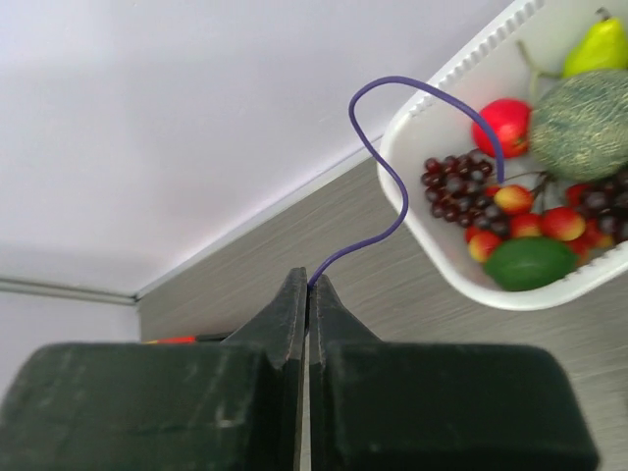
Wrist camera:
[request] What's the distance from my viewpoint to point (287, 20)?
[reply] 46.7 centimetres
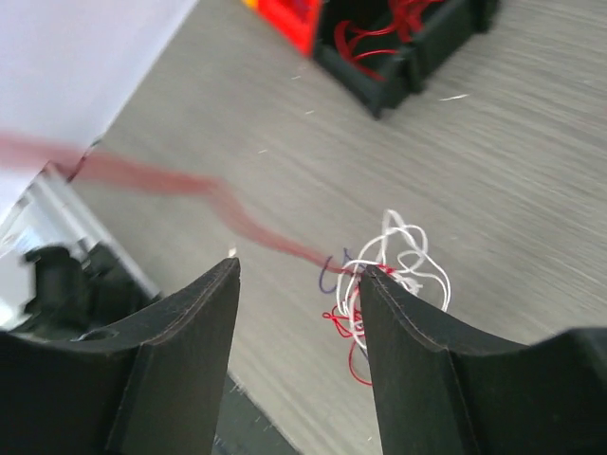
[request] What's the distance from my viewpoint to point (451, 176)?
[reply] 35.8 centimetres
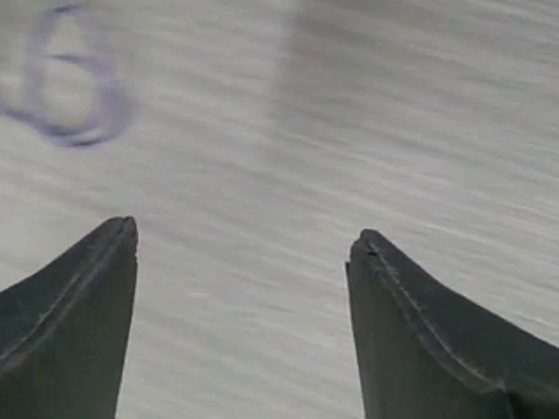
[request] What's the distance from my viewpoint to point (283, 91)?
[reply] 26.3 centimetres
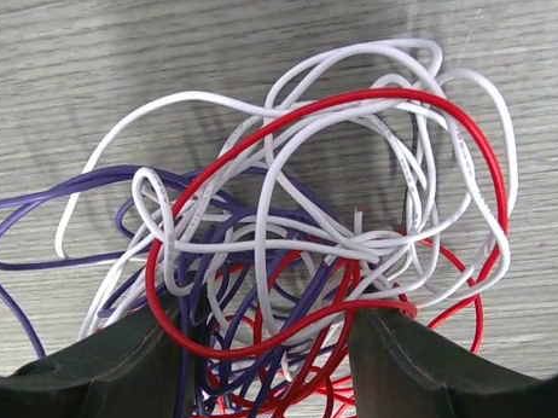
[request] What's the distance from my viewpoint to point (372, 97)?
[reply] 10.6 centimetres
